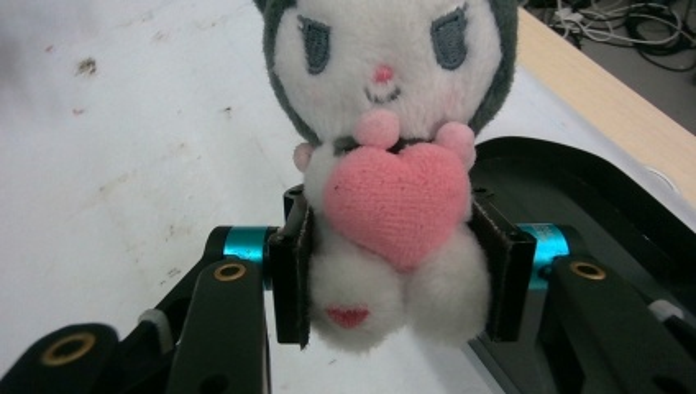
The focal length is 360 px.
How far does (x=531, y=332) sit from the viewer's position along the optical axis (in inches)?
9.01

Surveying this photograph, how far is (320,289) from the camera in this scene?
0.079 m

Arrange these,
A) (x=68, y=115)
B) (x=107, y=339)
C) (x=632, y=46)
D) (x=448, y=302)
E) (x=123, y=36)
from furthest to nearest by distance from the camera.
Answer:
(x=632, y=46), (x=123, y=36), (x=68, y=115), (x=448, y=302), (x=107, y=339)

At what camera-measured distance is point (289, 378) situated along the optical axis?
0.723 ft

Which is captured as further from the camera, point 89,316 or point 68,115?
point 68,115

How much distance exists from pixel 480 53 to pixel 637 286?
0.251 metres

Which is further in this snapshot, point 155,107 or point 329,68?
point 155,107

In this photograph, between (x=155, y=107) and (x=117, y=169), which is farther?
(x=155, y=107)

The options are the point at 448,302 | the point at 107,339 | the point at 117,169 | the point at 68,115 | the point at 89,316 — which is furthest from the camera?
the point at 68,115

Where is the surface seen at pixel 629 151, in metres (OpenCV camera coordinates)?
(0.244, -0.039, 0.307)

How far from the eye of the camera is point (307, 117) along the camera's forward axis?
86mm

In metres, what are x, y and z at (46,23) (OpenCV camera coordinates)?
(-0.316, -0.181, 0.373)

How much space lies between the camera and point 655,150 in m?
0.308

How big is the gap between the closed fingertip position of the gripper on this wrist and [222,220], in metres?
0.188

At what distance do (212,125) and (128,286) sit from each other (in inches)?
5.57

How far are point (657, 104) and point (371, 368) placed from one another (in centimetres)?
137.3

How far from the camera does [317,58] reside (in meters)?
0.078

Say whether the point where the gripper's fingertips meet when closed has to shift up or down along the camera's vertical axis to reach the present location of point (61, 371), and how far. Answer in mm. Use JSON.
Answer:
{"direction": "down", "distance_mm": 17}

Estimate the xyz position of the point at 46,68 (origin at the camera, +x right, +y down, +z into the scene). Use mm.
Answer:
(-292, -124, 344)

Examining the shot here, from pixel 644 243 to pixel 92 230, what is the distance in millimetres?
402

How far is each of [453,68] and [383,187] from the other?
0.031 meters

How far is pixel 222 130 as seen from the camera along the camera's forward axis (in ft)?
0.995

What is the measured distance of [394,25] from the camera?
7.3 cm

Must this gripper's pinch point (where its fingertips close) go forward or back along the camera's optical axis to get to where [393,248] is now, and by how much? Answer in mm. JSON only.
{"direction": "back", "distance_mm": 36}

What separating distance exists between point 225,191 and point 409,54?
0.765ft

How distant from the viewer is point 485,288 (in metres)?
0.078

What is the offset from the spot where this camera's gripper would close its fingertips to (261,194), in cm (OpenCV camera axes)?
(-7.5, -0.8, 16.5)
